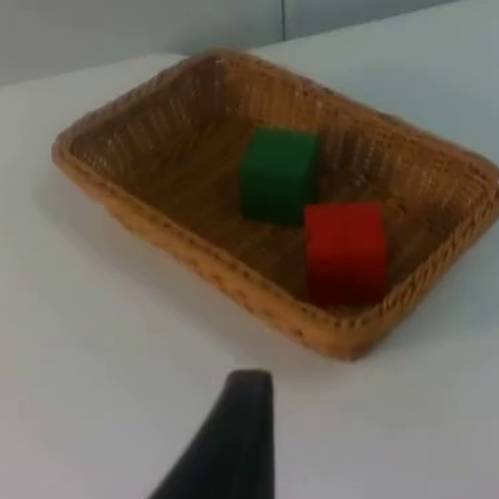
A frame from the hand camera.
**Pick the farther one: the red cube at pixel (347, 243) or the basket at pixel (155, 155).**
The farther one is the basket.

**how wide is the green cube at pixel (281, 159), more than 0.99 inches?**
Yes.

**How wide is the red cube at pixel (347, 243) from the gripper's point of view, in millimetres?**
It's about 49 millimetres across.

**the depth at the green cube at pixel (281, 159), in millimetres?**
583 millimetres or so.

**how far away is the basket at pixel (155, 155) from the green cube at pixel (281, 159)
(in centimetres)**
Estimated: 13 centimetres.

